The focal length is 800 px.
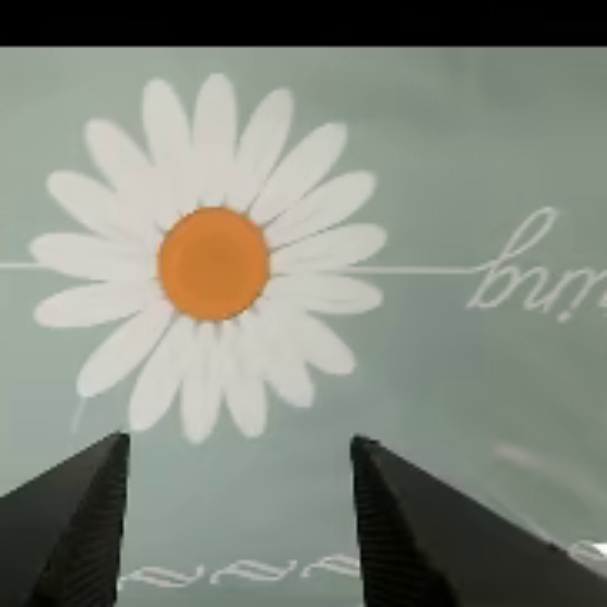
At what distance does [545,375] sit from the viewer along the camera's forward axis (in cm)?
31.1

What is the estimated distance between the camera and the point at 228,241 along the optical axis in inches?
10.58

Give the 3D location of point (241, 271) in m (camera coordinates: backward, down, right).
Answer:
(-0.272, -0.011, -0.021)

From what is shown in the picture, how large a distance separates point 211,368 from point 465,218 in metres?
0.104

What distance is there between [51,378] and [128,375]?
0.083ft

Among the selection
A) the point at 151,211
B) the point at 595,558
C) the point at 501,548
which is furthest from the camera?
the point at 595,558

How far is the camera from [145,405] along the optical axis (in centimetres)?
27.1

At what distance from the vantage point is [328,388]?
0.288 metres

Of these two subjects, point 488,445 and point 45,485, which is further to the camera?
point 488,445

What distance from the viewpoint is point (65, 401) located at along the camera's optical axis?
263 mm

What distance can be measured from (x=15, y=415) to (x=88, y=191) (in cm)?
7.8

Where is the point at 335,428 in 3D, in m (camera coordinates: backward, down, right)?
(-0.292, 0.046, 0.012)

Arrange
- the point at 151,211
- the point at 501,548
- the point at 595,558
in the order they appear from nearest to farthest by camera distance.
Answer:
the point at 501,548, the point at 151,211, the point at 595,558

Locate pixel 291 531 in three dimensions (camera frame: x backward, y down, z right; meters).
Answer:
(-0.295, 0.085, -0.004)

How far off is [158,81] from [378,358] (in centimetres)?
12.2

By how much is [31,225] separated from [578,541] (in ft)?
0.809

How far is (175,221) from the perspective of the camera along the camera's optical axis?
0.263 meters

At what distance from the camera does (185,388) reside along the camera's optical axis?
0.274 meters

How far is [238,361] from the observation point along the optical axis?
0.910 ft

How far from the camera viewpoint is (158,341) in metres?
0.268

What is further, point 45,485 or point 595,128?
point 595,128

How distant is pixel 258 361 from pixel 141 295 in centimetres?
4.7
